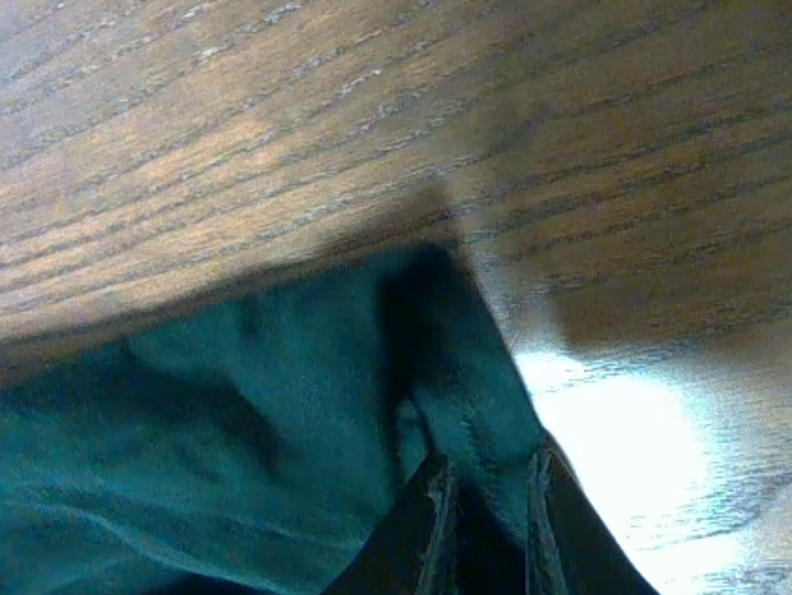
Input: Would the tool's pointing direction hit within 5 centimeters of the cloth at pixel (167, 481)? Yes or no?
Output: No.
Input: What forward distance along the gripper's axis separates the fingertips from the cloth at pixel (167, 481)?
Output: 38 millimeters.
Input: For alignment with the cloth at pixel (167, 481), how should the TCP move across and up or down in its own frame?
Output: 76 millimeters to the left, 32 millimeters down.
